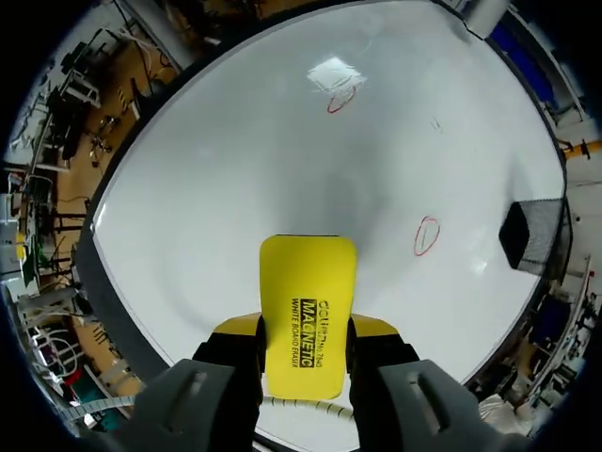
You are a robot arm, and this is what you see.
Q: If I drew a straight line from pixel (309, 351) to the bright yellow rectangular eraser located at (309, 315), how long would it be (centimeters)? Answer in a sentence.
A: The segment joining pixel (309, 351) and the bright yellow rectangular eraser located at (309, 315) has a length of 2.0 centimeters.
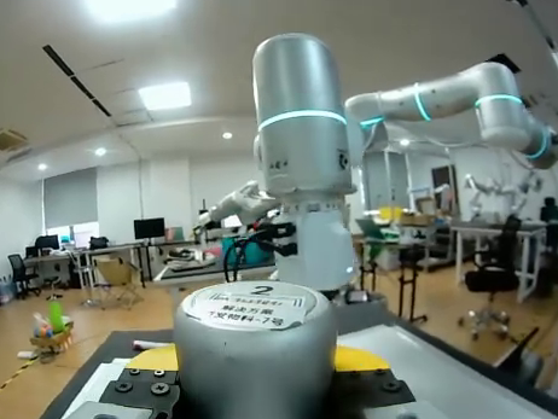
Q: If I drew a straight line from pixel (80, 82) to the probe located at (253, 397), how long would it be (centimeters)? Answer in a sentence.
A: The segment joining pixel (80, 82) and the probe located at (253, 397) has a length of 307.8 centimeters.
